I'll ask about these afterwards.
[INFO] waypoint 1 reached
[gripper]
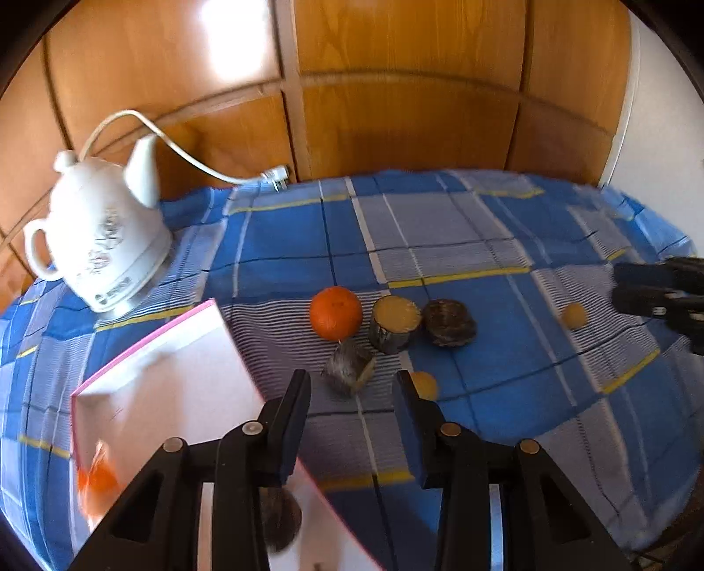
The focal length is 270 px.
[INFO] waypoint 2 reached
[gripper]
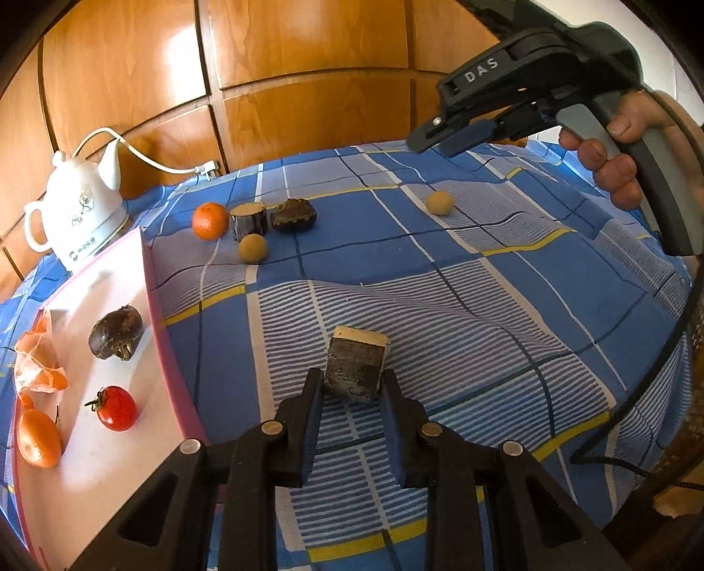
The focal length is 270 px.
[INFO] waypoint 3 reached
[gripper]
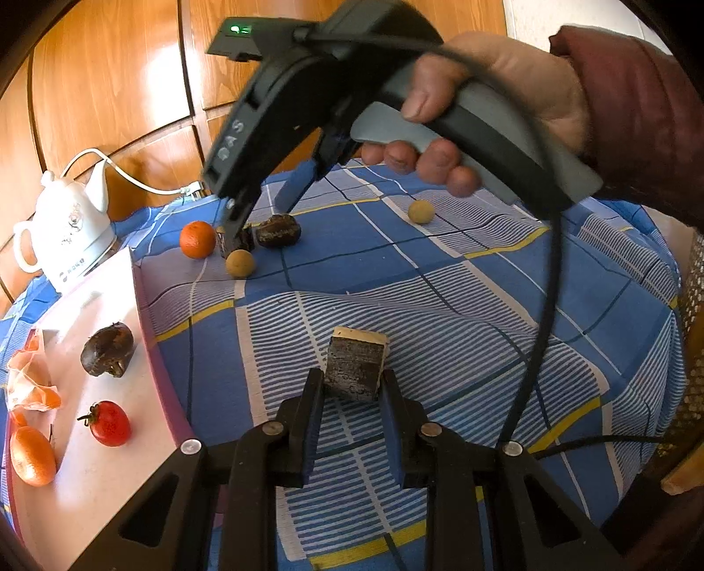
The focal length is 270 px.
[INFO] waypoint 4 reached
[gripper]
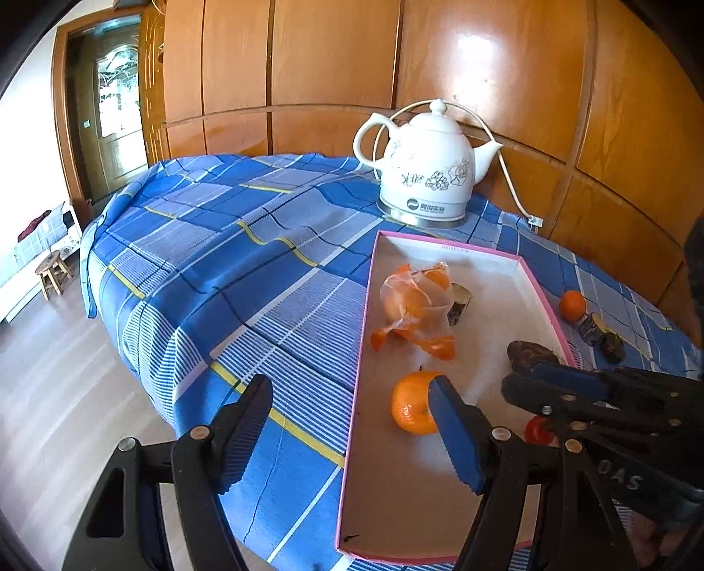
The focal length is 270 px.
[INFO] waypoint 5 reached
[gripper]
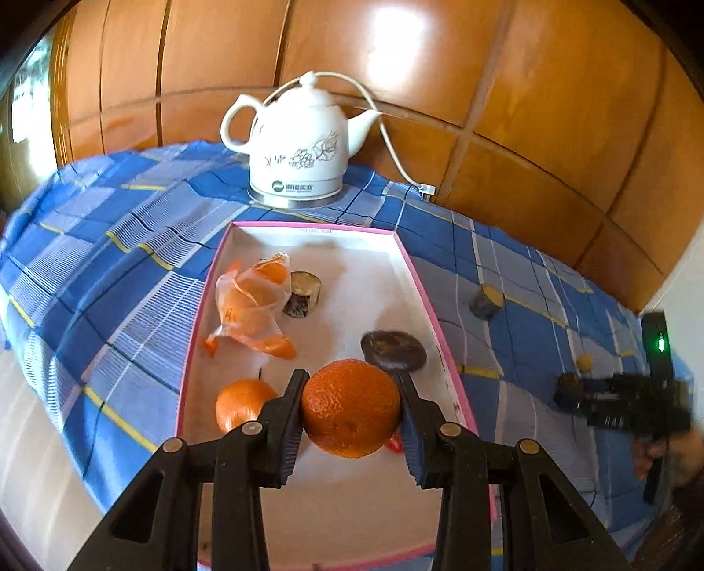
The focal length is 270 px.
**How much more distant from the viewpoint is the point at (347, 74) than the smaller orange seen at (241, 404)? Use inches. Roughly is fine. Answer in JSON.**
{"estimate_in": 9}

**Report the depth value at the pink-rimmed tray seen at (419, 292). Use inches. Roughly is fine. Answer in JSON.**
{"estimate_in": 9}

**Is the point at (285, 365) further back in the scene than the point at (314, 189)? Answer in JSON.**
{"estimate": false}

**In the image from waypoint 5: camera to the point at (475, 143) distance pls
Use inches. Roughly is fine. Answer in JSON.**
{"estimate_in": 16}

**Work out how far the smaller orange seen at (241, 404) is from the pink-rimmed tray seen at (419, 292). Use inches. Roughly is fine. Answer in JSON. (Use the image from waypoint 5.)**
{"estimate_in": 7}

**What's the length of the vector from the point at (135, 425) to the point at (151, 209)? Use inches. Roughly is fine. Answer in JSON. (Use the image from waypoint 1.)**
{"estimate_in": 9}

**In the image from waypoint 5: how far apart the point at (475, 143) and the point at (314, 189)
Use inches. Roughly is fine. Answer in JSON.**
{"estimate_in": 13}

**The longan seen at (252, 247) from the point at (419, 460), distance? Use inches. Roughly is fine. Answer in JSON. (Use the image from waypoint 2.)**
{"estimate_in": 7}

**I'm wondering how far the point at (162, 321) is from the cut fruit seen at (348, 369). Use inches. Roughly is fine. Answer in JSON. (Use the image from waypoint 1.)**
{"estimate_in": 7}

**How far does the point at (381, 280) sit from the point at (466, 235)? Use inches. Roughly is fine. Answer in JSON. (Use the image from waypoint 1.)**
{"estimate_in": 5}

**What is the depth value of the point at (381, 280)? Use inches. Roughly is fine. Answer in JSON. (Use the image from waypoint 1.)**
{"estimate_in": 9}

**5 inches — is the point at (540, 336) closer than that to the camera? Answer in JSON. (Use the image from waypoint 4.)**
{"estimate": false}

